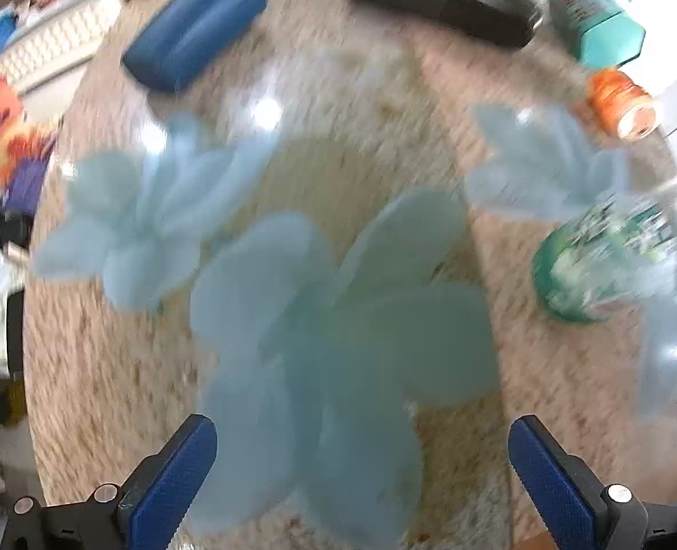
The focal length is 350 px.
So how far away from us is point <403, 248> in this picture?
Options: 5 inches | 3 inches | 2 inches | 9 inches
9 inches
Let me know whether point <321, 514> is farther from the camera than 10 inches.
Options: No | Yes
No
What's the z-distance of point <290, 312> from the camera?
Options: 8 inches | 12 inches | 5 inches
8 inches
